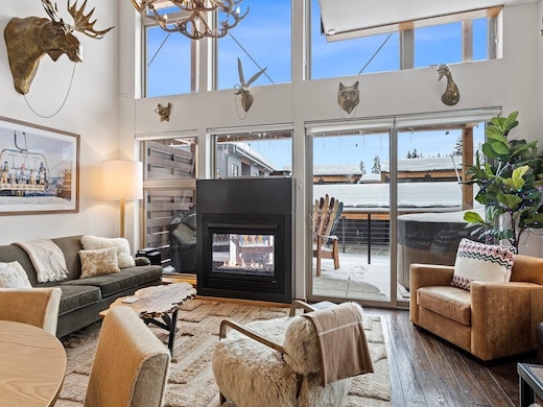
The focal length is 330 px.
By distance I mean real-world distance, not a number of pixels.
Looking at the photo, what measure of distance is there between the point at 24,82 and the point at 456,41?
4.98 metres

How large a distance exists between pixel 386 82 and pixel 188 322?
3591mm

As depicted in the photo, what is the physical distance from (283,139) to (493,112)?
2456mm

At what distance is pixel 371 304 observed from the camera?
13.3ft

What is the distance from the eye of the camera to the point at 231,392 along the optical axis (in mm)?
1895

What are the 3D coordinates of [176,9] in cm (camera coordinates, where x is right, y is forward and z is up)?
(-152, 533, 312)

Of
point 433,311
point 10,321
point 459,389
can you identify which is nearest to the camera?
point 10,321

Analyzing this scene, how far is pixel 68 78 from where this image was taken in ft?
13.7

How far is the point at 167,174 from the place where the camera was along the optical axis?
504 cm

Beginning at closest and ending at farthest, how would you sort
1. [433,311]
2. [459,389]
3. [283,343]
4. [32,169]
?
[283,343] < [459,389] < [433,311] < [32,169]

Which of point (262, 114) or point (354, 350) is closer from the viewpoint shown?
point (354, 350)

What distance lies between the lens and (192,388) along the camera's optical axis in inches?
88.2

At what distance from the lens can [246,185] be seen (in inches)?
168

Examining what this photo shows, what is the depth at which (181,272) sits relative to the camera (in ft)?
16.3

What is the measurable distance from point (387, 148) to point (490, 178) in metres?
1.20

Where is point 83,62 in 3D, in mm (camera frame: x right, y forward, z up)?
(-2517, 4401, 1888)

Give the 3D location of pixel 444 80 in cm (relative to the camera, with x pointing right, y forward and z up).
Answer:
(199, 380, 141)

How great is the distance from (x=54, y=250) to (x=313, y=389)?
322 cm

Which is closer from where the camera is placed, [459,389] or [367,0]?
[459,389]

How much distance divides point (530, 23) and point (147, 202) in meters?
5.36

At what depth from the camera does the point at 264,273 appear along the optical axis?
4251 millimetres

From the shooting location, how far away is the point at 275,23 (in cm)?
464

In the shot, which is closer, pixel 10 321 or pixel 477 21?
pixel 10 321
